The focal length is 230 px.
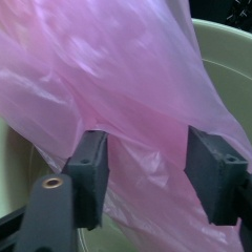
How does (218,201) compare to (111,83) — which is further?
(111,83)

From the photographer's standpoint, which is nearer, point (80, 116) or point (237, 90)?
point (80, 116)

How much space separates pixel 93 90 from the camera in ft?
0.308

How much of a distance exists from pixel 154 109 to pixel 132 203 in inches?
2.00

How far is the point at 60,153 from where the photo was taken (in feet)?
0.332

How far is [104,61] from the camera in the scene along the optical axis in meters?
0.090

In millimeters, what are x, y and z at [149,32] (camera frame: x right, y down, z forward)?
(9, -36, 86)

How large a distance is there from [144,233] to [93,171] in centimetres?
6.9

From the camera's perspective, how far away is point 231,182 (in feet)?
0.225

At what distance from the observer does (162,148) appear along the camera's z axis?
10.1 cm

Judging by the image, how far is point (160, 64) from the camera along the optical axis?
8.8 centimetres

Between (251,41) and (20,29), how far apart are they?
0.541 feet

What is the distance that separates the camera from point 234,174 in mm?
68

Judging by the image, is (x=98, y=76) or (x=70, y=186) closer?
(x=70, y=186)

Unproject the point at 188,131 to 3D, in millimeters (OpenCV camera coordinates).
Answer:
(26, 2, 93)

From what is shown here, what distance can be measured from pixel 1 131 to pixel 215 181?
0.280ft

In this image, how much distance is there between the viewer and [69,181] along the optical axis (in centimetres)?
6.5
